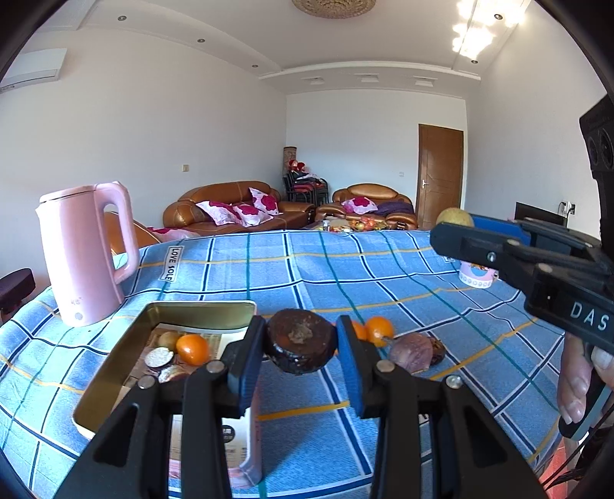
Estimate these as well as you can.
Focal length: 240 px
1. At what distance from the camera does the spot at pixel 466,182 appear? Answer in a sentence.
The distance between the lens and the spot at pixel 466,182 is 3.36 m.
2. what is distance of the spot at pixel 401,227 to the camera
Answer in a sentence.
The image puts the spot at pixel 401,227 at a depth of 3.03 m.
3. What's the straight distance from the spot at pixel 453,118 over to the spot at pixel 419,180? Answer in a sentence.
From the spot at pixel 453,118 to the spot at pixel 419,180 it is 1.49 m.
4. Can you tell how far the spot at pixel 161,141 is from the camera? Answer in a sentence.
Along the camera's viewing axis, the spot at pixel 161,141 is 2.00 m out.
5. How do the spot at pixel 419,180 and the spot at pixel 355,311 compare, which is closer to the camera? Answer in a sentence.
Of the spot at pixel 419,180 and the spot at pixel 355,311, the one in front from the camera's view is the spot at pixel 355,311.
